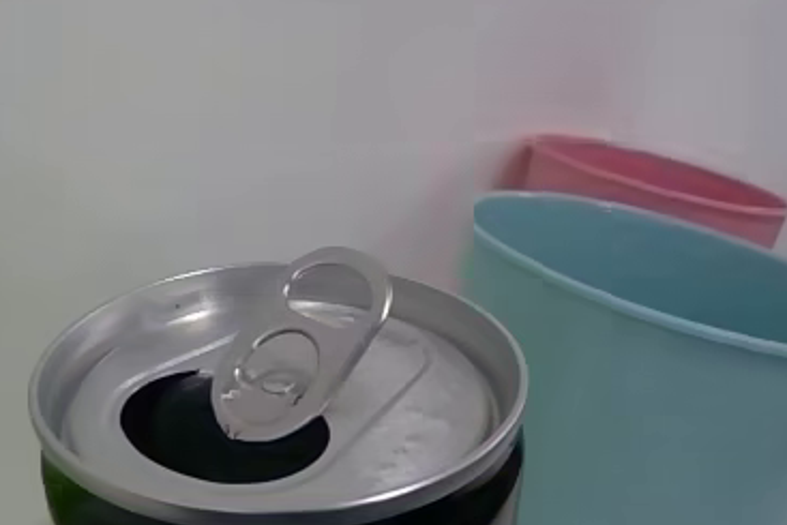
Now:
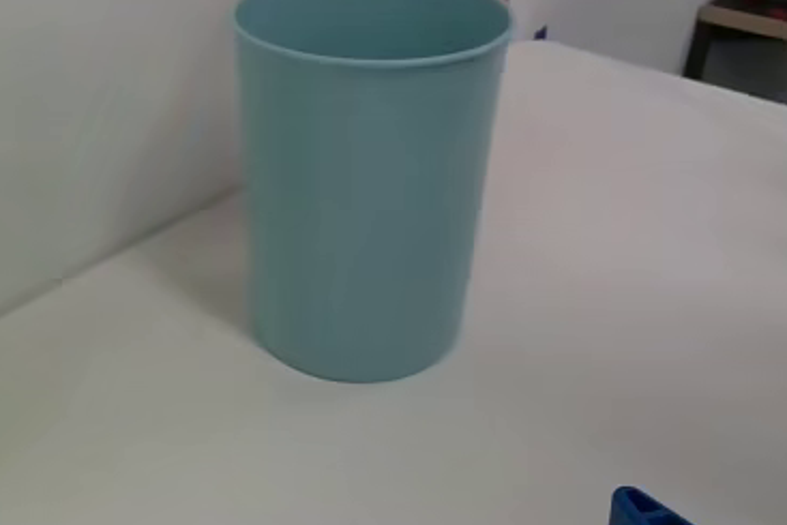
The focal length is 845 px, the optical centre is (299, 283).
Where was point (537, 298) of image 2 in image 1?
out of view
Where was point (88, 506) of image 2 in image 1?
out of view
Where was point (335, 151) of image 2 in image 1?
[614, 455]
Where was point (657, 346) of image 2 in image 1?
out of view
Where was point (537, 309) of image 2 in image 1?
out of view
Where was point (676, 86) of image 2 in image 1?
out of view
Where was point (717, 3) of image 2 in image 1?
out of view
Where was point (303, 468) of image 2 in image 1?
out of view
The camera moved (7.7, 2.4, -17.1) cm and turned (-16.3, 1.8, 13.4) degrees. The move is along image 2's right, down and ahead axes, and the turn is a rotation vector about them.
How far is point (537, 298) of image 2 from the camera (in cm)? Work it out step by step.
Same point in image 1: out of view, so can't triangulate
Depth by eye ≈ 62.6 cm
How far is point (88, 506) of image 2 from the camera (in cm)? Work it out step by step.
Same point in image 1: out of view, so can't triangulate
Depth by eye ≈ 47.2 cm
